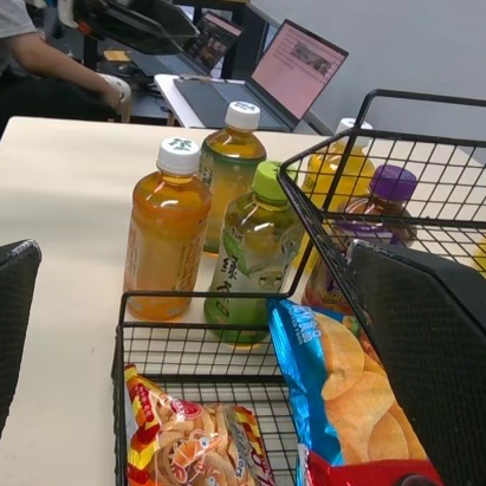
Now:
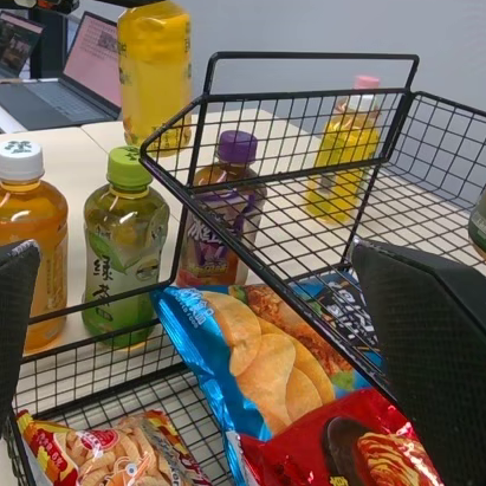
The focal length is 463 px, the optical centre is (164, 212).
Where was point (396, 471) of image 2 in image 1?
out of view
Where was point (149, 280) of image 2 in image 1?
[270, 289]
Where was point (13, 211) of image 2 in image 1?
[164, 198]
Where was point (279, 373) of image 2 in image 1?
[370, 412]
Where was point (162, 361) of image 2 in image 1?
[265, 367]
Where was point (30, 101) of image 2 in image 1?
[213, 99]
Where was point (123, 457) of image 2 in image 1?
[200, 429]
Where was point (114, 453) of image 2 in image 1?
[193, 423]
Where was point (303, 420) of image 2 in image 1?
[380, 463]
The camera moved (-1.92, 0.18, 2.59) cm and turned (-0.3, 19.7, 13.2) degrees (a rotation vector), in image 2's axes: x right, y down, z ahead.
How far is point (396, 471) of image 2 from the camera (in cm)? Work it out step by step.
In image 1: out of view, so can't triangulate
Depth ~ 20.5 cm
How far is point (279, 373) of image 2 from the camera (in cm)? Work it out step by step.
In image 1: (370, 412)
Lens distortion: small
With the camera's turn undone = (370, 412) rotated by (0.3, -19.7, -13.2) degrees = (235, 360)
Shift in x = 235 - 279 = -44 px
Pixels from centre = 235 - 164 = 71 px
Depth = (focal length * move right - pixels from centre * move ahead) / shift = (463 * (-1.92) - 71 * 2.59) / (-44) = (-888.96 - 183.89) / (-44) = -1072.85 / (-44) = 24.4 cm
